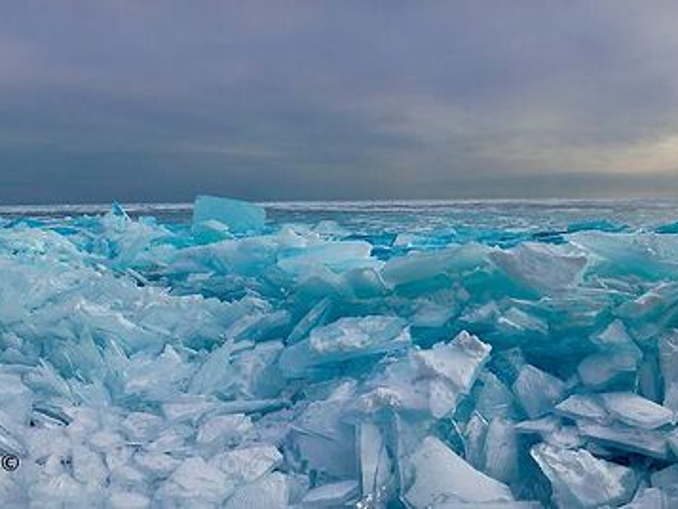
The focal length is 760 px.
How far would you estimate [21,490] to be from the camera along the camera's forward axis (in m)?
3.09

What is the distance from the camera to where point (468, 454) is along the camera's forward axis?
9.92ft

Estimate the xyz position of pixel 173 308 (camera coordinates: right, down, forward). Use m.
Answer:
(-1.11, 0.37, 5.34)

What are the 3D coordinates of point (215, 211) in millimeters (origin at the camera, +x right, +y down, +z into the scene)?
(-1751, -616, 11282)

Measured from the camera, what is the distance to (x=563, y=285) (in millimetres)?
3884

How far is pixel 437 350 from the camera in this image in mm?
3534

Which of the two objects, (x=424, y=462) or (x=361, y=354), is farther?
(x=361, y=354)

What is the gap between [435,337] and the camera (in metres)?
4.07

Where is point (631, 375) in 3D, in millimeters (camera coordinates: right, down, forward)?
(1356, 561, 3395)

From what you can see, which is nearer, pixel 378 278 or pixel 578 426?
pixel 578 426

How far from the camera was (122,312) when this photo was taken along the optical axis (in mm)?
5317

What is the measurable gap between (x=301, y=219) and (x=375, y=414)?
17.8 m

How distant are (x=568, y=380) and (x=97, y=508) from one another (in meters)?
2.08

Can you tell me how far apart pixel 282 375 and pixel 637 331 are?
1838 mm

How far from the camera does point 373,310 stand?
175 inches

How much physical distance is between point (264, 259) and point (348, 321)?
8.76 feet

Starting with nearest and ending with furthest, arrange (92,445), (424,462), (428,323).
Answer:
(424,462) < (92,445) < (428,323)

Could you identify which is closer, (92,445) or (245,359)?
(92,445)

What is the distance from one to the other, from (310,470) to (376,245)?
5.91 m

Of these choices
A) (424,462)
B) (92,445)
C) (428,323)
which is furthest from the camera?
(428,323)

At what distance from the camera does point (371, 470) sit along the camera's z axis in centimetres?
297

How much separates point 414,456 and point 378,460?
6.9 inches

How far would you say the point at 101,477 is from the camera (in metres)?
3.16
